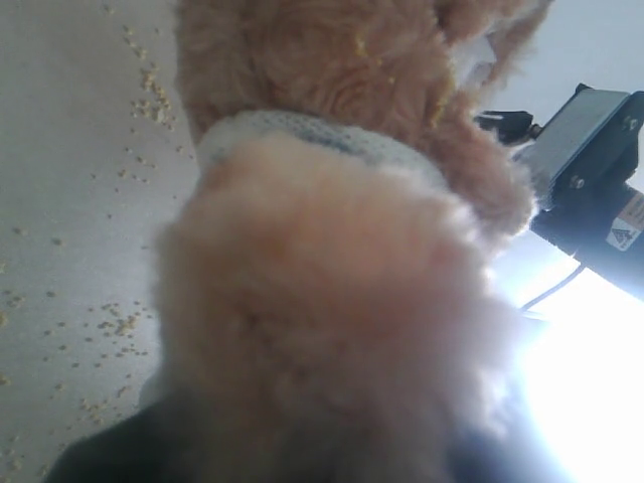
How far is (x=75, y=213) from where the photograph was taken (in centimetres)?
17.3

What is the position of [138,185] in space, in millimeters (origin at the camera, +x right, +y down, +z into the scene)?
(-73, -13, 201)

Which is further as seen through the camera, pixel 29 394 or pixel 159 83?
pixel 159 83

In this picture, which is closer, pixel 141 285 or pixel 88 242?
pixel 88 242

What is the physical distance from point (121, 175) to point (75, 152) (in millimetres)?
23

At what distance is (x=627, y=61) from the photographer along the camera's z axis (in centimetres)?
75.9

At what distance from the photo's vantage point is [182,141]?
0.225 metres

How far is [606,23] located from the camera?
70.1cm

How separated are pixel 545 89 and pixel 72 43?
32.04 inches

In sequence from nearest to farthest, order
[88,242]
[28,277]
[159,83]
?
[28,277] → [88,242] → [159,83]

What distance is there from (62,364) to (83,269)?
3.4 cm

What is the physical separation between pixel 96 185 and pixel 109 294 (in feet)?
0.142

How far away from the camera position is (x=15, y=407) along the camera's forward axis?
16.0cm

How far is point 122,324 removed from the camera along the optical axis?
0.203 meters

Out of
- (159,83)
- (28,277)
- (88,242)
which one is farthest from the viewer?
(159,83)

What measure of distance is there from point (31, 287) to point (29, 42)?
0.248 ft

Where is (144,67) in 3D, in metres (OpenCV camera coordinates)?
(-0.069, -0.060, 0.197)

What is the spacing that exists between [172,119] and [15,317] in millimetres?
101

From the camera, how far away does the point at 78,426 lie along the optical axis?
187 millimetres

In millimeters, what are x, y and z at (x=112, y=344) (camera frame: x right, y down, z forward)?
(-83, 50, 198)

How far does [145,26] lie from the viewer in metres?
0.195

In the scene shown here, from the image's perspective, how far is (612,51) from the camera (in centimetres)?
74.4
